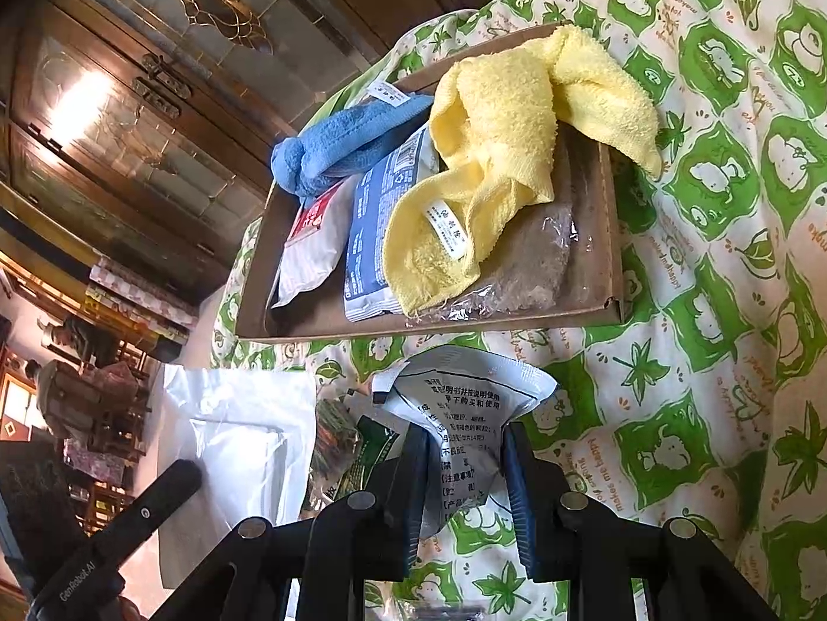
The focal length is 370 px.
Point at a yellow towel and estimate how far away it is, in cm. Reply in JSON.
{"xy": [504, 156], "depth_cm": 14.8}
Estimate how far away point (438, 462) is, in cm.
10.0
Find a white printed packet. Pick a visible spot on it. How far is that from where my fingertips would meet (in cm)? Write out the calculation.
Where the fingertips would meet: at (468, 448), depth ≈ 12.9 cm
White printed packet: at (469, 409), depth ≈ 11.4 cm
Forward = object depth - fingertip depth = 11.4 - 12.9 = -1.5 cm
Right of the fingertips ≈ 0.0 cm
Down from the fingertips ≈ -1.7 cm
Straight-line distance = sqrt(forward^2 + right^2 + down^2) = sqrt((-1.5)^2 + 0.0^2 + (-1.7)^2) = 2.3 cm
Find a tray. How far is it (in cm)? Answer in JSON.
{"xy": [610, 244], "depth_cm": 12.6}
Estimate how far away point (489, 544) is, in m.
0.150
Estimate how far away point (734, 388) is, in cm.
11.7
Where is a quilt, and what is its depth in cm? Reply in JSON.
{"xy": [764, 374], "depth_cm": 10.5}
